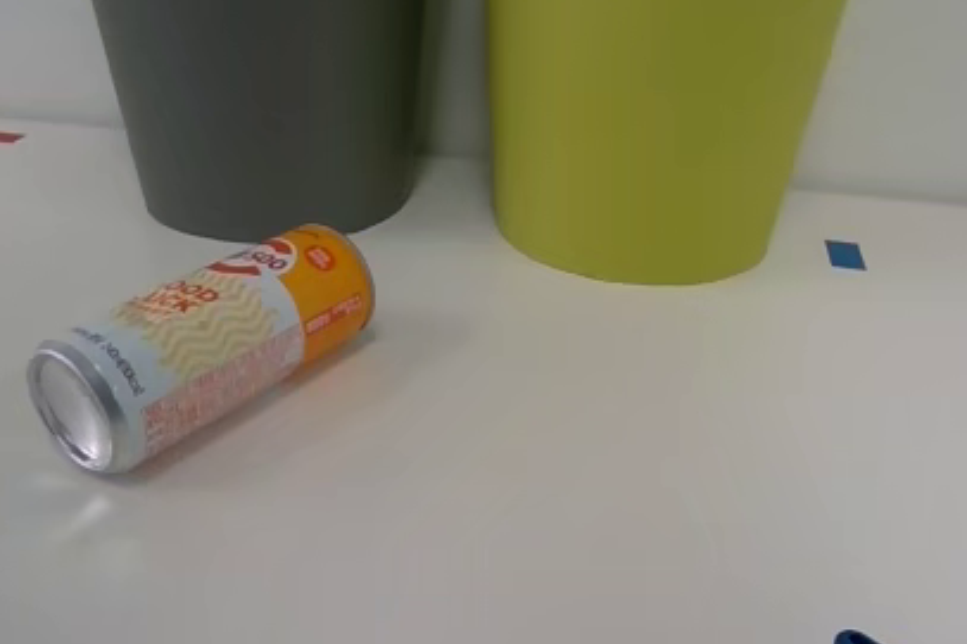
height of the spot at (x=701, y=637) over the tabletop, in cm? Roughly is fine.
0 cm
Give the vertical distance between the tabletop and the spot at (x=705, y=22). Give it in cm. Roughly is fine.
13 cm
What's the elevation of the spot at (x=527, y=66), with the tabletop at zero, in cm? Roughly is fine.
10 cm
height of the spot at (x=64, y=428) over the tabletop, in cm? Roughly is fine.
2 cm
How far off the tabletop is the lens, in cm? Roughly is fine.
21 cm
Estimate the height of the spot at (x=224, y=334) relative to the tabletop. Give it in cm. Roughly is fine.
4 cm
